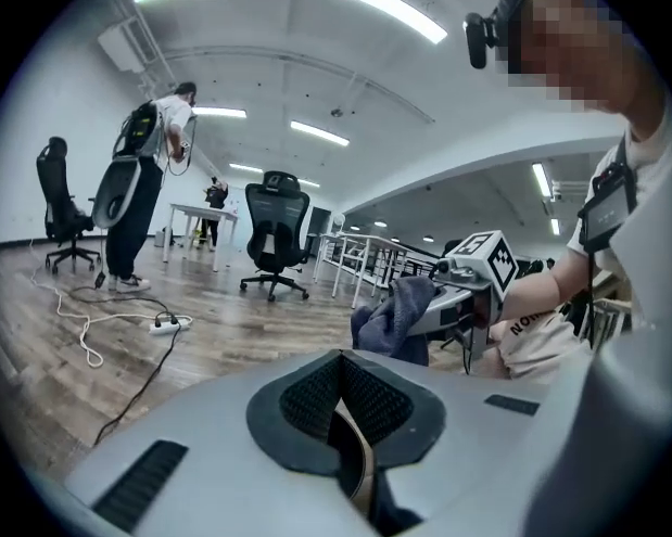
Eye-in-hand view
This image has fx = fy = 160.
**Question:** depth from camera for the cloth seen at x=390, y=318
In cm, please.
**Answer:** 17.3 cm, roughly.

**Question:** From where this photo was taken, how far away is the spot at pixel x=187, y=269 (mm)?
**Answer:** Its depth is about 1598 mm.

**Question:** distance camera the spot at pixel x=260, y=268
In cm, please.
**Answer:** The depth is 137.1 cm.

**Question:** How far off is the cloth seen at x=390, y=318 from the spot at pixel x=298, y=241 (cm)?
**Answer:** 130.8 cm or so.

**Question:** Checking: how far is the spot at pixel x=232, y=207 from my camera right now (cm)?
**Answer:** The depth is 202.3 cm.

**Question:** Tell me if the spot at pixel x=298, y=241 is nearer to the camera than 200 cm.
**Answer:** yep

